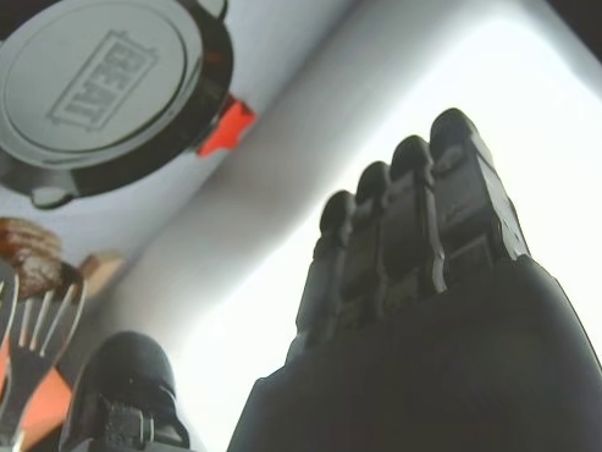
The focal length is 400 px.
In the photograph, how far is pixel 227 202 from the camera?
1.345ft

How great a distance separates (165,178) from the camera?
0.363m

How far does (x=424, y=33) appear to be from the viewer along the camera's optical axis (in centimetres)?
33.5

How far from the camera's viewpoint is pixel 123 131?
0.282 m

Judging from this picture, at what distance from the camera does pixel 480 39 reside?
323 millimetres

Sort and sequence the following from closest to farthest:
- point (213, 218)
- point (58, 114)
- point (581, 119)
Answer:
point (58, 114), point (581, 119), point (213, 218)

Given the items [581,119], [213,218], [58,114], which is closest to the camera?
[58,114]

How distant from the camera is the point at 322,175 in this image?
1.238ft

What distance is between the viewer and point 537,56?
1.026 ft

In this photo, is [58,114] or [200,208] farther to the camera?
[200,208]

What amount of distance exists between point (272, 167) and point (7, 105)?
0.212 m

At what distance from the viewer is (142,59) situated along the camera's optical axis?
9.75 inches

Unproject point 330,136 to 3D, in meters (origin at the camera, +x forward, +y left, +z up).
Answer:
(0.369, -0.027, 0.080)

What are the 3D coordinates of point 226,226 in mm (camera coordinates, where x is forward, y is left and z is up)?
(415, 75, -1)

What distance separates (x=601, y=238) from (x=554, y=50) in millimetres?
154

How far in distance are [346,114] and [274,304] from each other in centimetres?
19.9

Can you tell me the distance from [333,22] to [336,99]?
0.059 m

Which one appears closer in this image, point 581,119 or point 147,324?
point 581,119

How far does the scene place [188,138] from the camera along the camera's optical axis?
309mm

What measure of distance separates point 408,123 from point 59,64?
0.250 m

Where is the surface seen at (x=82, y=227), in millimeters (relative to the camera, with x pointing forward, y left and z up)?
(341, 176, -2)

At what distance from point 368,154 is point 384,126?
2.7 centimetres
